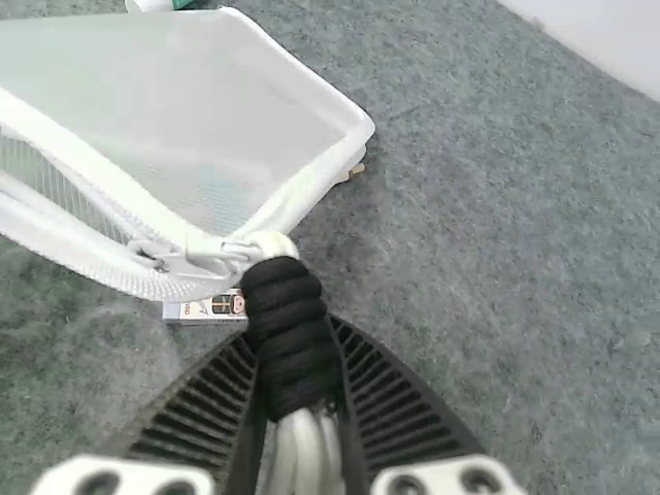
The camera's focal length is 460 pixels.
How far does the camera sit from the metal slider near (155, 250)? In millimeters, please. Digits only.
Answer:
118
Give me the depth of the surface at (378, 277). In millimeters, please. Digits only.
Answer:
269
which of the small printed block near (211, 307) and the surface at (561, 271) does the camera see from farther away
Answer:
surface at (561, 271)
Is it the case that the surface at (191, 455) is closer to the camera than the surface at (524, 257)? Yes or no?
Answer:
Yes.
